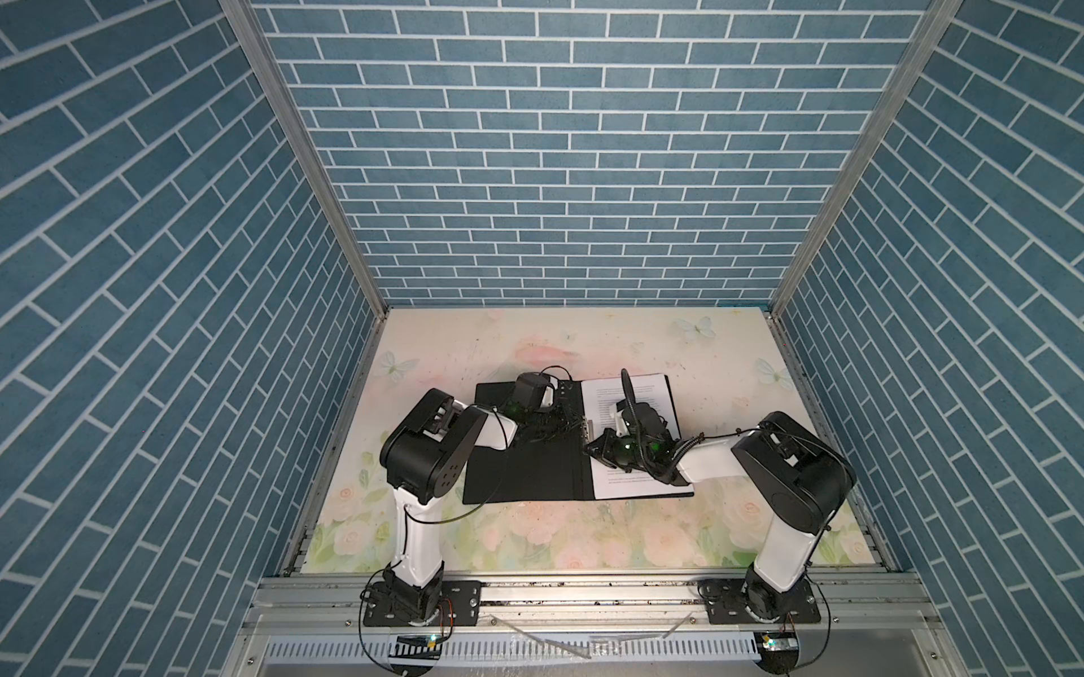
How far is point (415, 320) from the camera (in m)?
1.228
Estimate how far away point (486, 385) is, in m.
1.074
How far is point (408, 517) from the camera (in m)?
0.571
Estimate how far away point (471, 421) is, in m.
0.559
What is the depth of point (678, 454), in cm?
69.8
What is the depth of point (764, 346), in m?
1.180
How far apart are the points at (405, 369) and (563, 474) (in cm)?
51.0
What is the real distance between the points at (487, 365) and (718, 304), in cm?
72.7
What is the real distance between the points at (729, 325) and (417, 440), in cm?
97.9
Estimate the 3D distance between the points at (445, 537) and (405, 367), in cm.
46.4
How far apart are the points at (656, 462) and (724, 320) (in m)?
0.646
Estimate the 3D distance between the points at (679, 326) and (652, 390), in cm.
26.6
